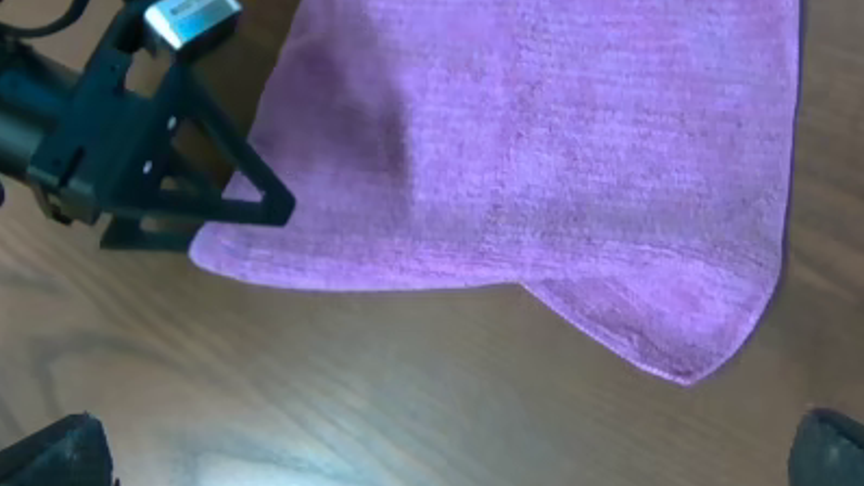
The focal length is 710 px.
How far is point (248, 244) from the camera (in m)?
0.388
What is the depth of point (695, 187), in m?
0.359
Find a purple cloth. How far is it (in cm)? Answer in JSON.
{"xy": [526, 120], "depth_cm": 39.2}
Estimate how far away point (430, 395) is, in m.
0.352
